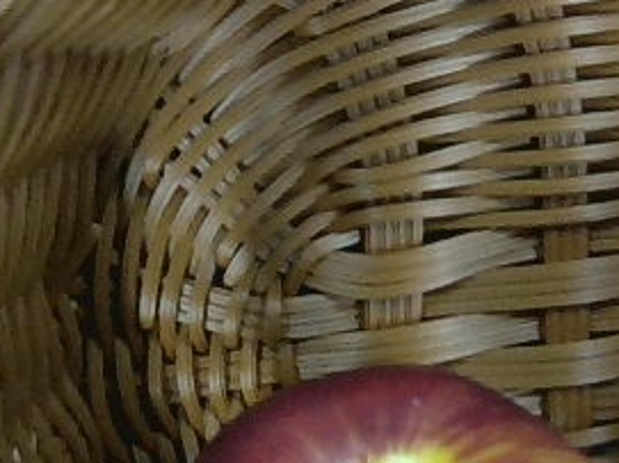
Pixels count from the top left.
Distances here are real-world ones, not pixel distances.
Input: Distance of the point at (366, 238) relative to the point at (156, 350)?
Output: Roughly 43 mm.
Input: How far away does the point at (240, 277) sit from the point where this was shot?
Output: Approximately 192 mm.
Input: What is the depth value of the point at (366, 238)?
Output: Looks like 191 mm.
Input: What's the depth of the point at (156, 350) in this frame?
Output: About 193 mm from the camera.
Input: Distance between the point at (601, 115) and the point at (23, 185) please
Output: Just about 99 mm.
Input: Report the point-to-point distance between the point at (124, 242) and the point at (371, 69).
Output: Around 53 mm, point to point.
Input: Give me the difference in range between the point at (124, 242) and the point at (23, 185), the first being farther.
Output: Roughly 27 mm farther from the camera.
